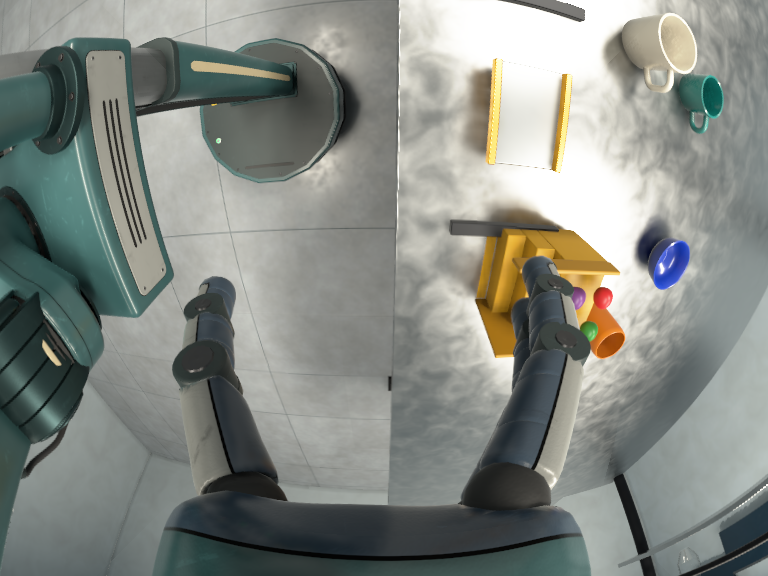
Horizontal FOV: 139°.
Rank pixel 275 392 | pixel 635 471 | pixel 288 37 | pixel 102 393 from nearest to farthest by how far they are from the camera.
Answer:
pixel 288 37
pixel 275 392
pixel 102 393
pixel 635 471

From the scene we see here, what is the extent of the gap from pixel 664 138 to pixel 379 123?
1.023m

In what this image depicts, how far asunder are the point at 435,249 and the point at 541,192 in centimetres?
19.0

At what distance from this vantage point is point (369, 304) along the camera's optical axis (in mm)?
1638

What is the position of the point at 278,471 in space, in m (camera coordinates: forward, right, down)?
(2.926, -1.155, 2.009)

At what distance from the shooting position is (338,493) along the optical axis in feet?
10.048

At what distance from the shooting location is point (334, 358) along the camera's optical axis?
186.7 cm

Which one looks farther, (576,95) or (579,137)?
(579,137)

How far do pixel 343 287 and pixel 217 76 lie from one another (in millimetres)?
1224

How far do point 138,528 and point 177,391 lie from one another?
239.4 cm

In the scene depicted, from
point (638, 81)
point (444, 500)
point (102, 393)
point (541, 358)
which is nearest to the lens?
point (541, 358)

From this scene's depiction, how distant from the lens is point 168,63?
291 mm

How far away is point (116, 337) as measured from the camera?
1866 mm

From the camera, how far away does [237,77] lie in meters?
0.490

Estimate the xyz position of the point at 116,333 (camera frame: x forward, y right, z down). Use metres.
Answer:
(1.841, -2.103, 0.358)

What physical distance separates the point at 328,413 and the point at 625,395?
77.42 inches

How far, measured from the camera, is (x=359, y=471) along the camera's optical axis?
110.56 inches

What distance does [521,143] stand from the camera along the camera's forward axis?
0.361 metres

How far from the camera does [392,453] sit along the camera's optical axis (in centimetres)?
84.9

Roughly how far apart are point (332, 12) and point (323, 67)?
0.360 m

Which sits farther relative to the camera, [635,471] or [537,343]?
[635,471]

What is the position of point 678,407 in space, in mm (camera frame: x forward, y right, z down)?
(841, 1229, 499)

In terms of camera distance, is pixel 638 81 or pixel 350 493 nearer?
pixel 638 81
